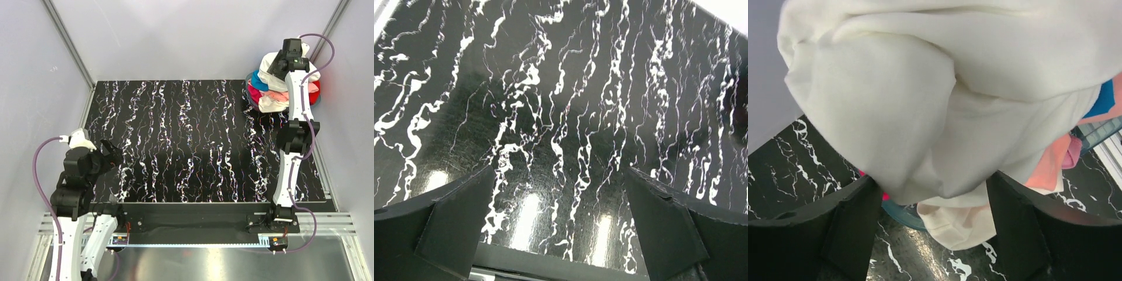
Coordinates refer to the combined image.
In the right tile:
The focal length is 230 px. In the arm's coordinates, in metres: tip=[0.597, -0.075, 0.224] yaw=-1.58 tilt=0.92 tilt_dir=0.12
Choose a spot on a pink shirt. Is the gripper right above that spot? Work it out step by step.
Pink shirt: at (1052, 164)
Going straight down, the gripper lands at: (934, 173)
Error right in the picture ≈ 0.092 m
Error up in the picture ≈ 0.002 m
Picture right, in the arm's axes = (cos(yaw), sin(yaw)) = (cos(-1.58), sin(-1.58)) = (-0.009, -1.000)
Picture up, in the arm's axes = (-sin(yaw), cos(yaw)) = (1.000, -0.009)
Move = error right × picture right + error up × picture up = 0.092 × (-0.009, -1.000) + 0.002 × (1.000, -0.009) = (0.001, -0.092) m
Goal = tip + move = (0.597, -0.075) + (0.001, -0.092) = (0.598, -0.167) m
Length of the move = √(0.001² + (-0.092)²) = 0.092 m
Lined up (within 0.02 m)? 0.092 ≥ 0.02, so no
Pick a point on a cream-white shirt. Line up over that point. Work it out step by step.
Cream-white shirt: at (941, 99)
Going straight down, the gripper lands at: (934, 173)
Error right in the picture ≈ 0.012 m
Error up in the picture ≈ 0.037 m
Picture right, in the arm's axes = (cos(yaw), sin(yaw)) = (cos(-1.58), sin(-1.58)) = (-0.009, -1.000)
Picture up, in the arm's axes = (-sin(yaw), cos(yaw)) = (1.000, -0.009)
Move = error right × picture right + error up × picture up = 0.012 × (-0.009, -1.000) + 0.037 × (1.000, -0.009) = (0.037, -0.012) m
Goal = tip + move = (0.597, -0.075) + (0.037, -0.012) = (0.634, -0.087) m
Length of the move = √(0.037² + (-0.012)²) = 0.039 m
Lined up already (within 0.02 m)? 0.039 ≥ 0.02, so no
